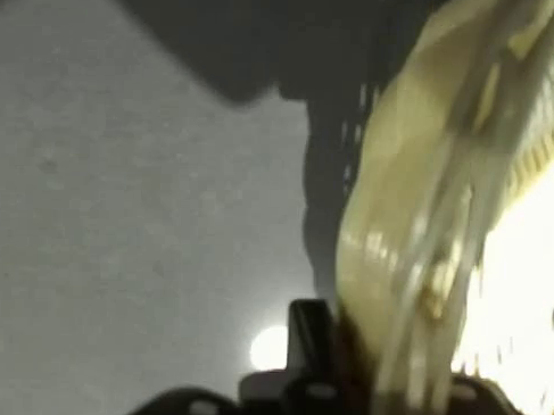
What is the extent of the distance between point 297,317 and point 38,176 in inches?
7.07

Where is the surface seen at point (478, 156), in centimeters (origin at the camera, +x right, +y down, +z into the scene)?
(2.6, -0.7, 11.4)

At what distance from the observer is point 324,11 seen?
0.269 m

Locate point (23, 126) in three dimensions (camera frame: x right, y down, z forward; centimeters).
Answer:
(-9.3, -3.0, 30.3)

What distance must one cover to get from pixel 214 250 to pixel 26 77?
93mm

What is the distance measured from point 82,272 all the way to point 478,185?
0.242 metres

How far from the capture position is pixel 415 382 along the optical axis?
0.120 metres

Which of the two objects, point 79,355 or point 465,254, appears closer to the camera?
point 465,254

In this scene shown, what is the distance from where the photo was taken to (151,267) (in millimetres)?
324

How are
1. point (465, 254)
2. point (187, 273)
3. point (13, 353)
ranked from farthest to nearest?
point (13, 353), point (187, 273), point (465, 254)

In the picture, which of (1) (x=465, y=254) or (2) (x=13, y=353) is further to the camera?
(2) (x=13, y=353)

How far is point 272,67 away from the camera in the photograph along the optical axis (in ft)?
0.917

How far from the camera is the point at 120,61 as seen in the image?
0.938 feet

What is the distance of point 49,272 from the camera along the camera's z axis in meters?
0.333

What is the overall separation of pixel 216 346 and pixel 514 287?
151mm

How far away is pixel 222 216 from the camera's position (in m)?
0.309

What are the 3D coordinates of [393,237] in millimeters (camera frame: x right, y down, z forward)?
(17, 5, 126)

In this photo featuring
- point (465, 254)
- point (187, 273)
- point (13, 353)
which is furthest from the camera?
point (13, 353)

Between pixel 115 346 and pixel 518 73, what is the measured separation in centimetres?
26.3

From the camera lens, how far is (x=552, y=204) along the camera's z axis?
0.217 meters

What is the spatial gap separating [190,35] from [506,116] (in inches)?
7.09

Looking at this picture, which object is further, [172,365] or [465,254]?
[172,365]

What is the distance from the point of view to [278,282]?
1.047 ft
